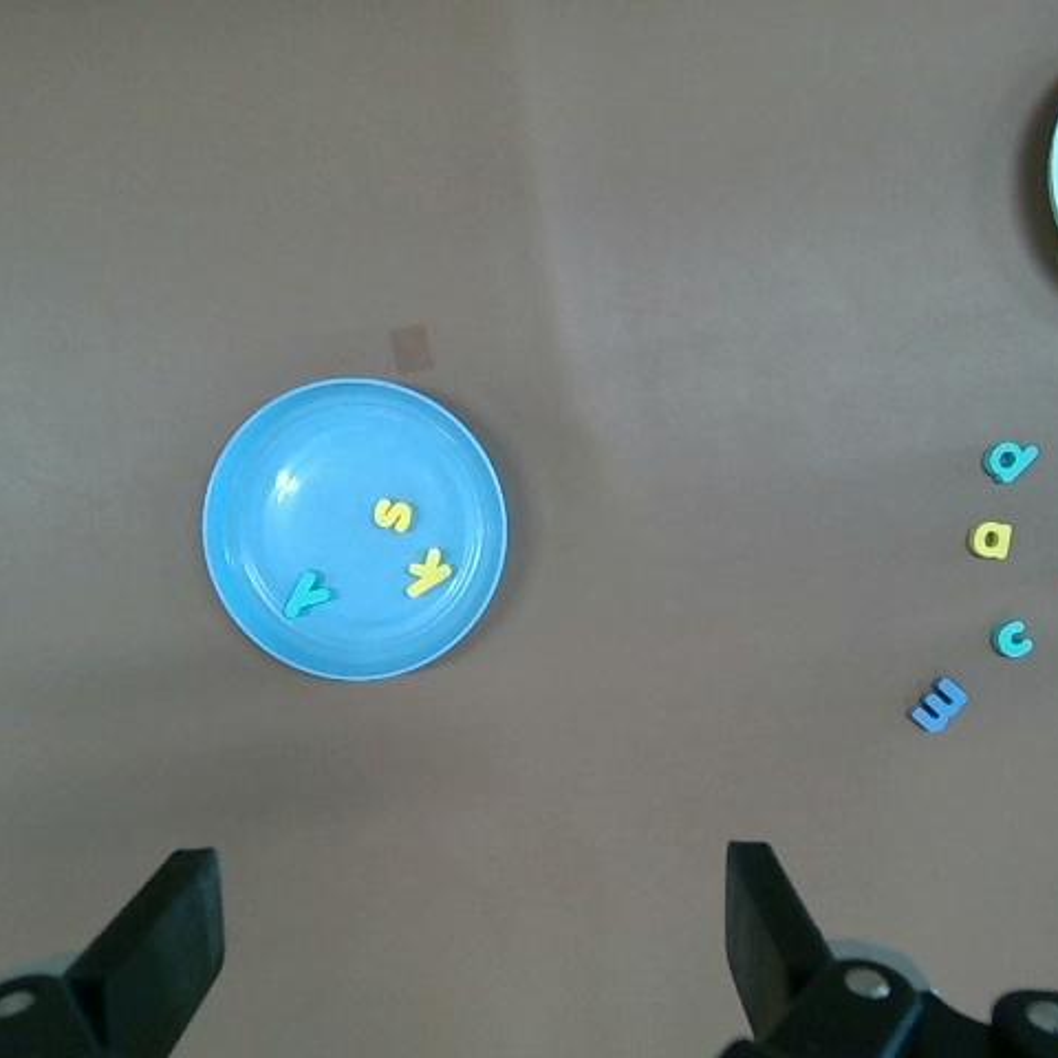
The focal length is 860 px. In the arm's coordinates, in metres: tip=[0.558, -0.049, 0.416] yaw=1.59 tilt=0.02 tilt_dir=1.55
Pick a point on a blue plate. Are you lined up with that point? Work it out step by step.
Blue plate: at (316, 549)
Spot straight below the gripper: (507, 575)
Offset right in the picture ≈ -0.129 m
Offset up in the picture ≈ 0.020 m
Picture right, in the arm's axes = (cos(yaw), sin(yaw)) = (cos(1.59), sin(1.59)) = (-0.019, 1.000)
Picture up, in the arm's axes = (-sin(yaw), cos(yaw)) = (-1.000, -0.019)
Move = offset right × picture right + offset up × picture up = -0.129 × (-0.019, 1.000) + 0.020 × (-1.000, -0.019) = (-0.018, -0.129) m
New position = tip + move = (0.558, -0.049) + (-0.018, -0.129) = (0.540, -0.178) m
Length of the move = √((-0.018)² + (-0.129)²) = 0.130 m
Lined up (within 0.02 m)? 0.130 ≥ 0.02, so no
